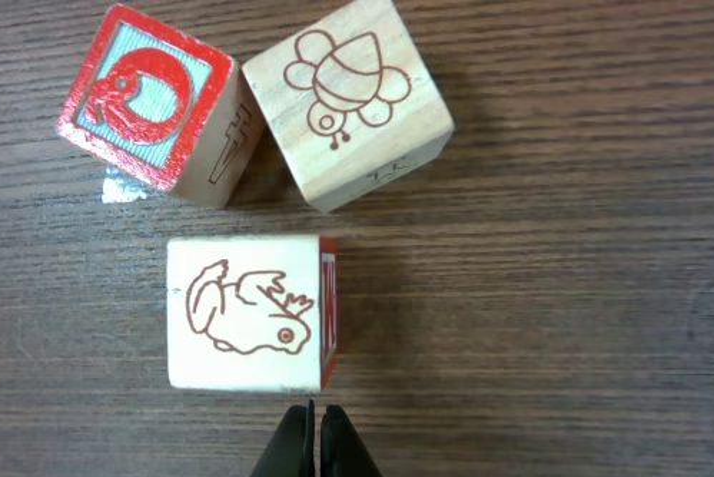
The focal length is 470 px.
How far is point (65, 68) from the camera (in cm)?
12.7
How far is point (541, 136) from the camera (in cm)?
10.8
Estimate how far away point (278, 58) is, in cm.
8.7
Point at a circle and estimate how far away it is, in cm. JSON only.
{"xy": [286, 335], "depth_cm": 8.6}
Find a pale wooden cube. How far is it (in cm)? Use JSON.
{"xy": [359, 122], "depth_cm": 8.4}
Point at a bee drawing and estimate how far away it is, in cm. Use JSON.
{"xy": [359, 86], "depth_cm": 8.4}
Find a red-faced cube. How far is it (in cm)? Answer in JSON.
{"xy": [159, 113], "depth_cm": 9.1}
